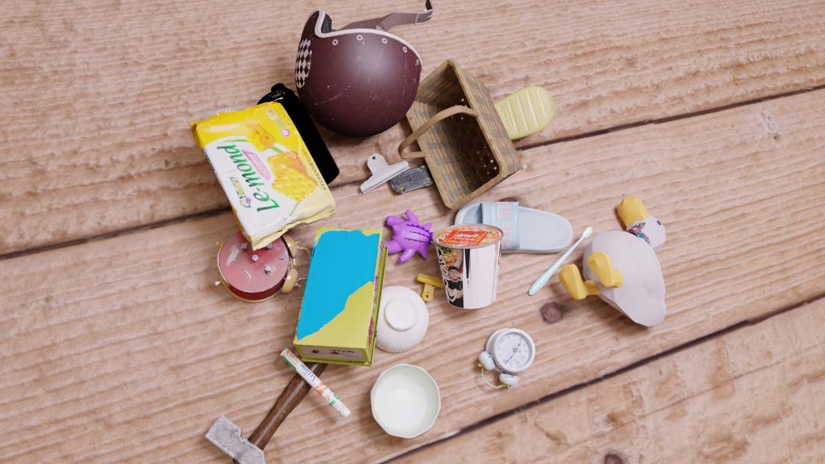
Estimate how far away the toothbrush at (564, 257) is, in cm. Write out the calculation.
Opposite edges: (592, 228), (528, 295)
Real size parallel to the image plane ≈ 17.8 cm
Size in pixels = √((592 − 528)² + (295 − 228)²) = 93 px
Focal length ≈ 590 px
Depth = focal length × real size ÷ size in pixels = 590 × 17.8 ÷ 93 = 112.9 cm
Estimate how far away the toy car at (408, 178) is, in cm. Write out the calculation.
Opposite edges: (390, 185), (430, 174)
Real size parallel to the image plane ≈ 8.0 cm
Size in pixels = √((430 − 390)² + (185 − 174)²) = 41 px
Depth = focal length × real size ÷ size in pixels = 590 × 8.0 ÷ 41 = 115.1 cm
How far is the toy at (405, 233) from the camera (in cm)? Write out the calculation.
Opposite edges: (407, 210), (407, 260)
Real size parallel to the image plane ≈ 9.3 cm
Size in pixels = 260 − 210 = 50 px
Depth = focal length × real size ÷ size in pixels = 590 × 9.3 ÷ 50 = 109.7 cm
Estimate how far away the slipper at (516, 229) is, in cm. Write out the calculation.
Opposite edges: (454, 224), (571, 224)
Real size parallel to the image plane ≈ 22.3 cm
Size in pixels = 571 − 454 = 117 px
Depth = focal length × real size ÷ size in pixels = 590 × 22.3 ÷ 117 = 112.5 cm
